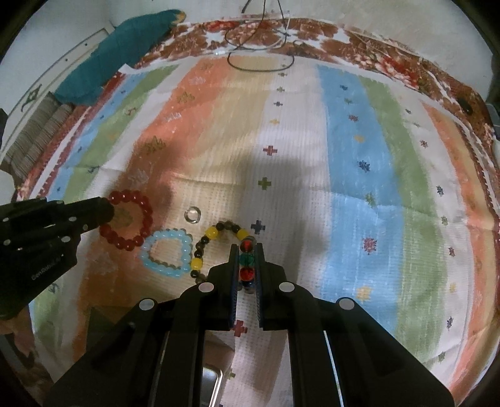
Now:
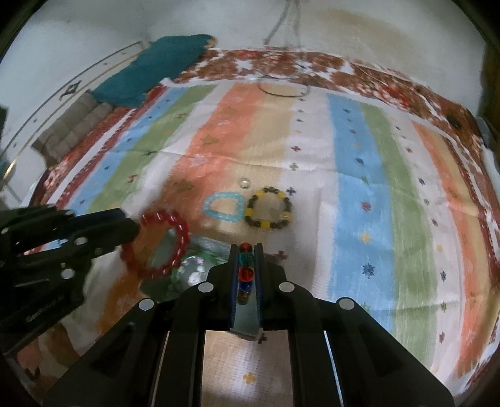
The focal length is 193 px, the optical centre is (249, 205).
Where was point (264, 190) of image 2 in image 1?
[218, 227]
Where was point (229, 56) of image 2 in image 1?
[198, 29]
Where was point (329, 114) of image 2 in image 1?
[321, 93]
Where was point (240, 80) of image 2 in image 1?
[207, 56]
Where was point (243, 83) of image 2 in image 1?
[209, 59]
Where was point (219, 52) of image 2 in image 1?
[188, 27]
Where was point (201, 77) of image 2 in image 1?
[164, 57]
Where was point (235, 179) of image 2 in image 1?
[180, 208]
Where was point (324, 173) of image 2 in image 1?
[310, 194]
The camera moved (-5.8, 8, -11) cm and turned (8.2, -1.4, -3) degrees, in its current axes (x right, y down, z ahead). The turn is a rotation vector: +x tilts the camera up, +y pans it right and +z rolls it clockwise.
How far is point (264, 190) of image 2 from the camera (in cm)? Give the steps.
Same point in image 1: (218, 227)
Lens distortion: small
Without the rotation = (218, 227) rotated by (-8.2, 1.4, 3) degrees = (220, 254)
Disparity in y = 254 - 190 = 64 px
Pixels from centre = 254 - 205 = 49 px
Depth = (focal length * move down - pixels from centre * move ahead) / disparity = (193 * 8 - 49 * (-11)) / 64 = (1544 - (-539)) / 64 = 2083 / 64 = 32.5 cm
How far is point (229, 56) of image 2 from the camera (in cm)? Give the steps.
Same point in image 1: (198, 29)
Lens distortion: too large to triangulate
Estimated depth ≈ 73.3 cm
